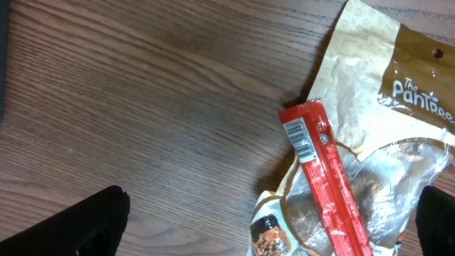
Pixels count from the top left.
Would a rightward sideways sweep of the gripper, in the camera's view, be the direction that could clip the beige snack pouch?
Yes.
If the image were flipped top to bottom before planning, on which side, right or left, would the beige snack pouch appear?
Right.
